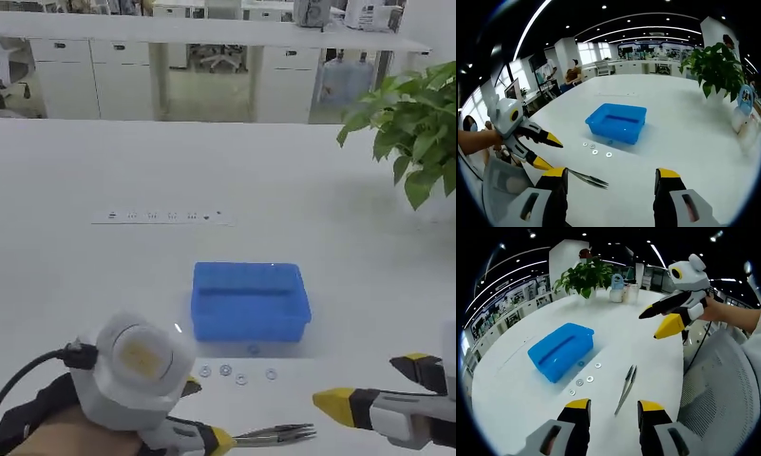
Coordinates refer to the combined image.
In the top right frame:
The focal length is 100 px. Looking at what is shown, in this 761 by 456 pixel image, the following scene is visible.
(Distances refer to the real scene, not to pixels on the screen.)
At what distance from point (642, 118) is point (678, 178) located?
0.20 m

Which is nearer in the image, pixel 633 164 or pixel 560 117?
pixel 633 164

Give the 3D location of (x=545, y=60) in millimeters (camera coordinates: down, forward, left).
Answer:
(-1163, 1391, 1283)

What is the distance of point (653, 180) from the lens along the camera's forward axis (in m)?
0.18

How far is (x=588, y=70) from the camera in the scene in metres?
3.27

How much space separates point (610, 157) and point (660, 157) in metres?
0.14

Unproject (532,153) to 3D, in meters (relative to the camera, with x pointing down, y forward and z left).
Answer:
(0.072, 0.154, 0.165)

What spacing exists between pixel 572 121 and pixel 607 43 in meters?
6.54

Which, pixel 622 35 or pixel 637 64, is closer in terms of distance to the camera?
pixel 637 64

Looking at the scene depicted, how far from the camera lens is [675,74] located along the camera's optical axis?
1.95 m

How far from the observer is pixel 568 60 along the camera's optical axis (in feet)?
11.11

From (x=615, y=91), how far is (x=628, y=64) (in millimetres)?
2342

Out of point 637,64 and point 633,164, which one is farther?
point 637,64

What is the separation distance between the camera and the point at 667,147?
24.2 cm

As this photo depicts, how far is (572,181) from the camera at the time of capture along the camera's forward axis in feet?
0.69

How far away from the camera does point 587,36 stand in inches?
143.28

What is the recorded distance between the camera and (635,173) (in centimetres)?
20.7

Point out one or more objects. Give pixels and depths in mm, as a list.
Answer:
- tweezers (588, 178): 214 mm
